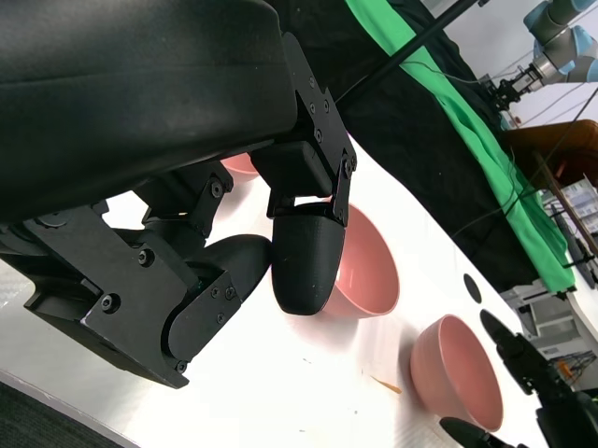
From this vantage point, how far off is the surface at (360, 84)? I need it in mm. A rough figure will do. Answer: 776
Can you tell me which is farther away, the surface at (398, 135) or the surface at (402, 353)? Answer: surface at (398, 135)
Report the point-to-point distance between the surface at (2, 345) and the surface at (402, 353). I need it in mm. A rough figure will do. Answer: 351
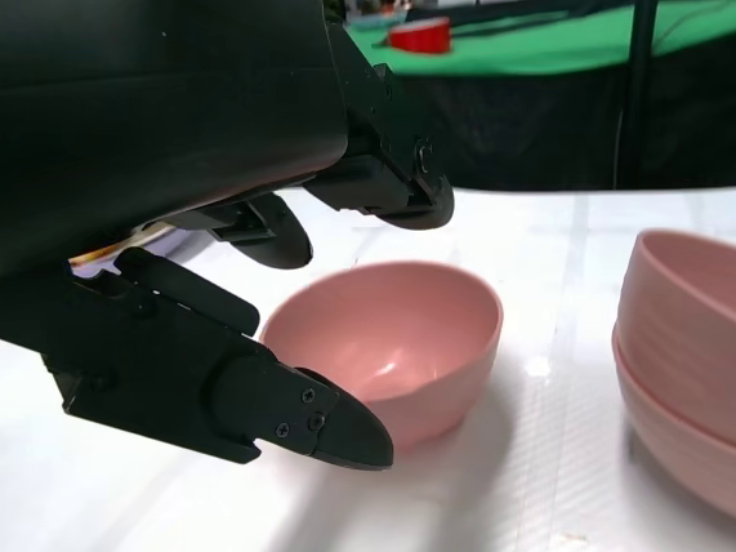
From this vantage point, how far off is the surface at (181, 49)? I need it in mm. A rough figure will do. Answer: 68
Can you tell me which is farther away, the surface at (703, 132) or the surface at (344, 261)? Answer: surface at (703, 132)
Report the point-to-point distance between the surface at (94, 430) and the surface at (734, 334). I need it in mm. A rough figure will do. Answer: 313
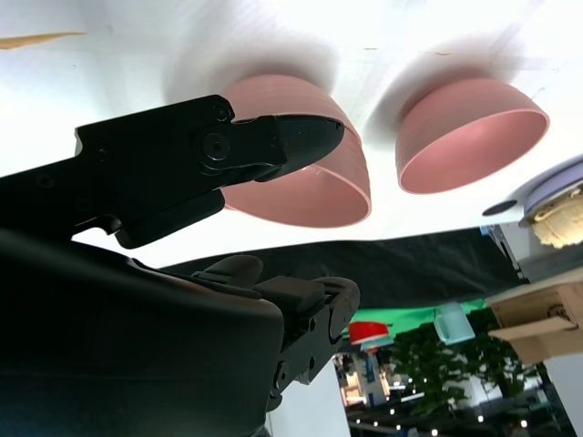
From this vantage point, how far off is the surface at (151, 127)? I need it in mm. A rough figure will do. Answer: 81
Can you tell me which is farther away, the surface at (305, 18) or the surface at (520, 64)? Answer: surface at (520, 64)
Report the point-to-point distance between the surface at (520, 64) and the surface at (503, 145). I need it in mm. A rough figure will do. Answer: 66
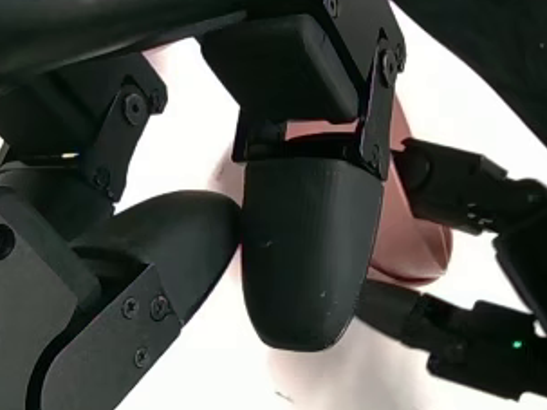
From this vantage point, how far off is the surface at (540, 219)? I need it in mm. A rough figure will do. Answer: 256
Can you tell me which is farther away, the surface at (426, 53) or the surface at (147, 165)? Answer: surface at (426, 53)
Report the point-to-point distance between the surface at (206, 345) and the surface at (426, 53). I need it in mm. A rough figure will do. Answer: 399
